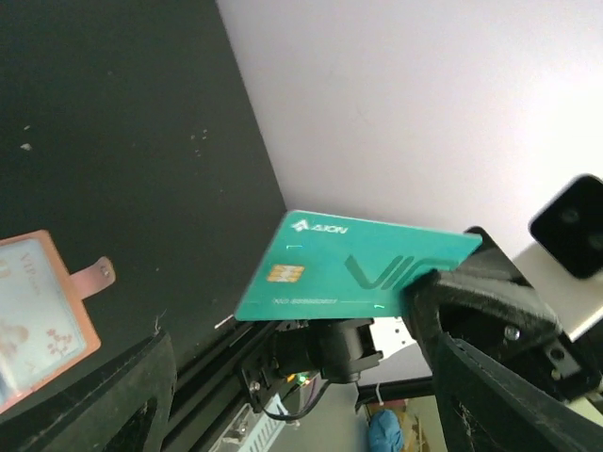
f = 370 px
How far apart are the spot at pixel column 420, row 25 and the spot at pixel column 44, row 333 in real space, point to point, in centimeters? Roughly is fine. 75
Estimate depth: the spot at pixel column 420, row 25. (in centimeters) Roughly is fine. 70
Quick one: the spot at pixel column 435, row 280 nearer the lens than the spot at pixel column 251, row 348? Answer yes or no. yes
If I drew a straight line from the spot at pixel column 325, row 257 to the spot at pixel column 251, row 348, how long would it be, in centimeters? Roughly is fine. 41
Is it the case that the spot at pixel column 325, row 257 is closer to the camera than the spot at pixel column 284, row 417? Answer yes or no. yes
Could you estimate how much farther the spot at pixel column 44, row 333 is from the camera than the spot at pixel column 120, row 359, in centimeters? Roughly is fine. 18
